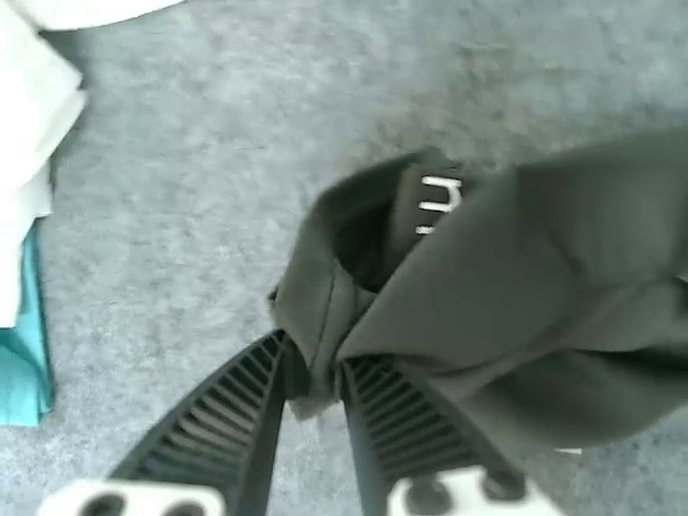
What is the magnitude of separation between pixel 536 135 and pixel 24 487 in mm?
281

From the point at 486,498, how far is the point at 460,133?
158mm

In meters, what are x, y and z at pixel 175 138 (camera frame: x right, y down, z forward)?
(-0.070, -0.051, 0.206)

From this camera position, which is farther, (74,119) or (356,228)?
(74,119)

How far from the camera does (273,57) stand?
20.1 centimetres

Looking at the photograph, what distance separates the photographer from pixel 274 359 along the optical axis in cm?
11.5

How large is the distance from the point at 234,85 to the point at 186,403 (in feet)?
0.484

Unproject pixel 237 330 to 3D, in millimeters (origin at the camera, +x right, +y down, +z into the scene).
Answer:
(-47, 32, 215)

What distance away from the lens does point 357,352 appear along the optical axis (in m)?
0.121

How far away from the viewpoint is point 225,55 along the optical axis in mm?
202

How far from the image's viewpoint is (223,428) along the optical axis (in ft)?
0.300

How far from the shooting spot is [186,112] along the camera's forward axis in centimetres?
20.5

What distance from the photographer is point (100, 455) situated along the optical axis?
22.4cm

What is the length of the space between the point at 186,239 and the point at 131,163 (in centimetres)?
3.9

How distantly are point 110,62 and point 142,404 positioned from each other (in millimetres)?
149

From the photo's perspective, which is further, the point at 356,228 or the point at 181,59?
the point at 181,59

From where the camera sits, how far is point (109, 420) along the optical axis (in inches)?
8.73

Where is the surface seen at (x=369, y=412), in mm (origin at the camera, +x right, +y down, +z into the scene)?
(6, 32, 100)

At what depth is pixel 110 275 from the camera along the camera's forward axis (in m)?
0.214

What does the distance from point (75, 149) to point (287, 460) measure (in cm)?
16.5
